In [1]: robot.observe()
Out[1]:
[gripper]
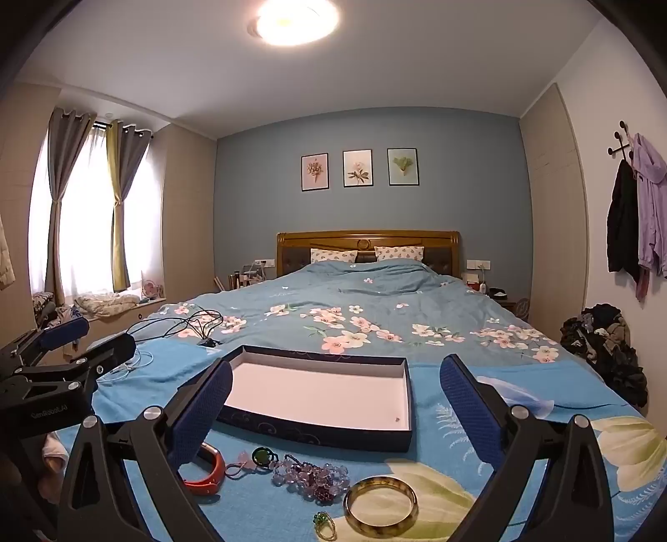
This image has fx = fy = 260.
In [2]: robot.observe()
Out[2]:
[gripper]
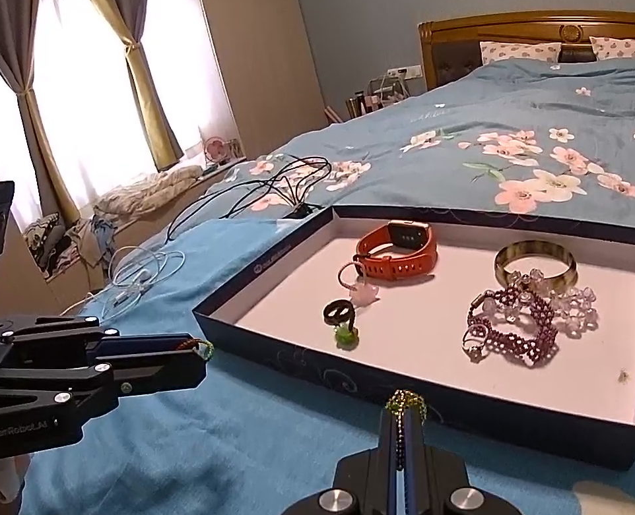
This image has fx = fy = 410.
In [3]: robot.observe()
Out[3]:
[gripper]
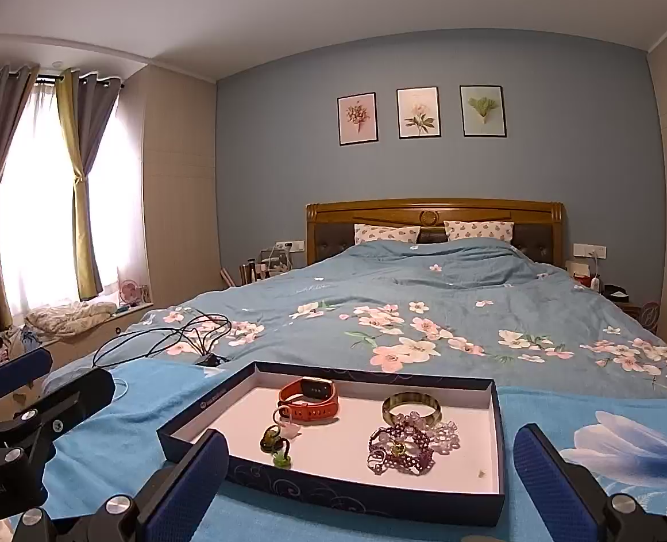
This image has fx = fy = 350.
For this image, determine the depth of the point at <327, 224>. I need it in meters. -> 2.56
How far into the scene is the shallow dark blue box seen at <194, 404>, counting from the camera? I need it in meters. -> 0.33
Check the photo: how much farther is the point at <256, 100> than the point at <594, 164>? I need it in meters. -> 0.93
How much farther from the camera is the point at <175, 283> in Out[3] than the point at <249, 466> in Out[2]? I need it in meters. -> 2.42
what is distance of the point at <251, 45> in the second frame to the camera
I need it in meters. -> 2.46
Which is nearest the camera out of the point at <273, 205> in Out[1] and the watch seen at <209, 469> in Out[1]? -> watch seen at <209, 469> in Out[1]
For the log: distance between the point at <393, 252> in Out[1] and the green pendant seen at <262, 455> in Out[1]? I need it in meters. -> 2.09
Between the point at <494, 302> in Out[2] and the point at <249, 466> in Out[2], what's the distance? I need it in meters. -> 0.18
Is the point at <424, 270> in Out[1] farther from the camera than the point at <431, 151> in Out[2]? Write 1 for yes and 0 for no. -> 1
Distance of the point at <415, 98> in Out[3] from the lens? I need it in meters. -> 2.27
